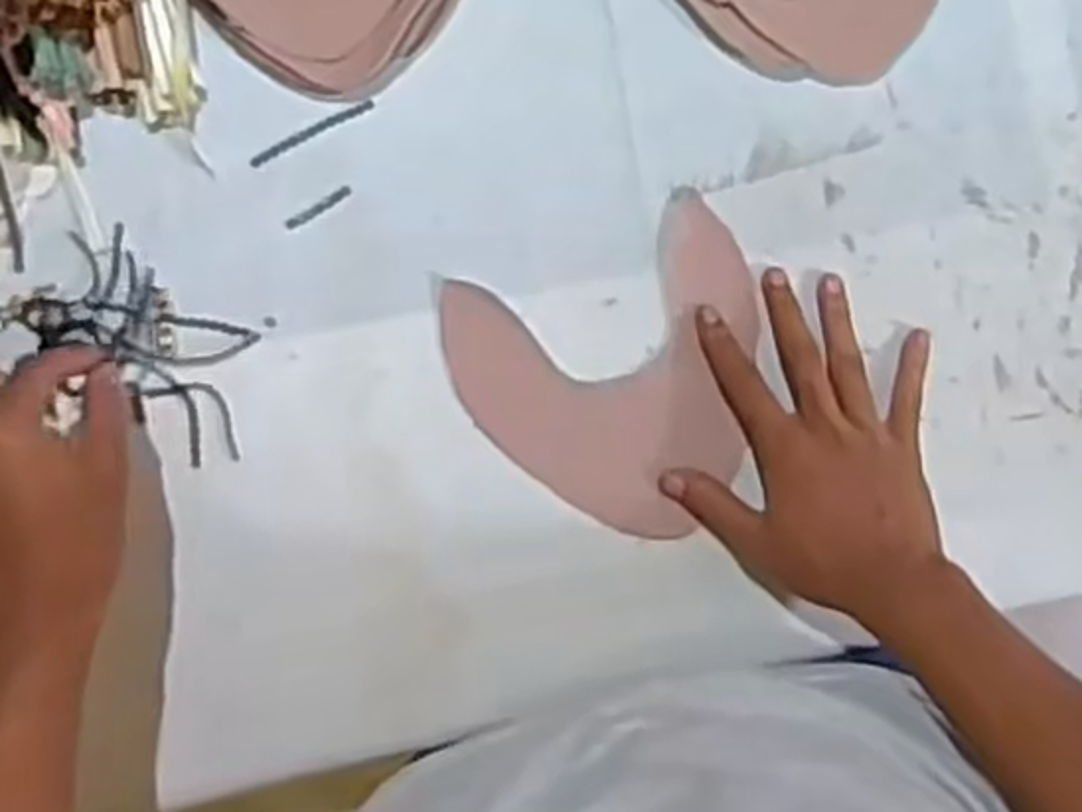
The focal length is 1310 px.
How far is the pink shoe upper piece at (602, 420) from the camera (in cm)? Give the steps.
Endpoints: (678, 189), (676, 539)
Real span: about 18.6 cm
Span in the image = sqrt((678 - 676)^2 + (539 - 189)^2) = 350 px
Depth = focal length * real span / span in the image = 1310 * 18.6 / 350 = 69.6 cm
